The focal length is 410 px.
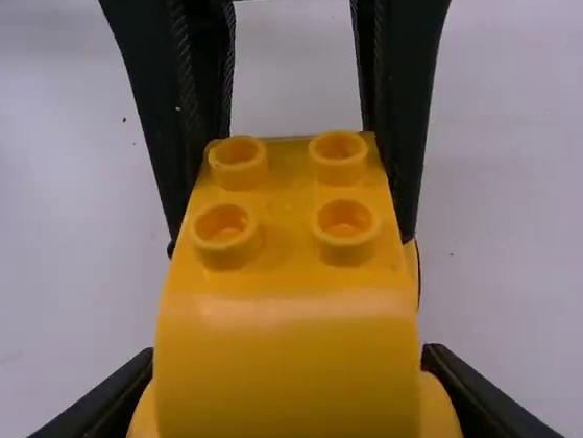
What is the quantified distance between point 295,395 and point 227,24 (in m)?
0.103

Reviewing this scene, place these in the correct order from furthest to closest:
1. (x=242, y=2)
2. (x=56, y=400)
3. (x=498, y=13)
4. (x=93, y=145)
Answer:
(x=242, y=2) → (x=498, y=13) → (x=93, y=145) → (x=56, y=400)

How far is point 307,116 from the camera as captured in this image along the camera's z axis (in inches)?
7.88

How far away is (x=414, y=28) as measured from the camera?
0.069 metres

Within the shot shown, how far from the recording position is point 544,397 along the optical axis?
100mm

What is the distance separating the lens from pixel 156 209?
15.6 centimetres

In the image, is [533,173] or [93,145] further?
[93,145]

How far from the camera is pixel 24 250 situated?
0.143 meters

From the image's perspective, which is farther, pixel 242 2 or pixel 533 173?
pixel 242 2

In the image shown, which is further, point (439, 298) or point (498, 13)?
point (498, 13)

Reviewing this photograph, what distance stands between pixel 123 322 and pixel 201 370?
0.244 feet

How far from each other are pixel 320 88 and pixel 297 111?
27 millimetres

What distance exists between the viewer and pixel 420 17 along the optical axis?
0.068 m

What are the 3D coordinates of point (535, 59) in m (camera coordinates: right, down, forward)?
(0.143, -0.093, 0.236)

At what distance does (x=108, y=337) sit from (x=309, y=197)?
80mm

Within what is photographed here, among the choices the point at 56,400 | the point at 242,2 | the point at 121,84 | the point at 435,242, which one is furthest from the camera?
the point at 242,2

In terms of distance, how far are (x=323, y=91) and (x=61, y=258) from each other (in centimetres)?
14.8

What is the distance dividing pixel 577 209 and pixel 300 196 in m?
0.125

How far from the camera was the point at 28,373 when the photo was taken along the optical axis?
11.0 centimetres

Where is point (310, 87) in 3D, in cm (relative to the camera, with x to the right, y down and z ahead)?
(1.0, -7.1, 22.2)

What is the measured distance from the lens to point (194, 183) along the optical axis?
0.257ft

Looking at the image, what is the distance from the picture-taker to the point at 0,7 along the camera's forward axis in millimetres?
347

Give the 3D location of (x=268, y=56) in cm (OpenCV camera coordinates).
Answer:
(-1.4, -10.0, 25.3)
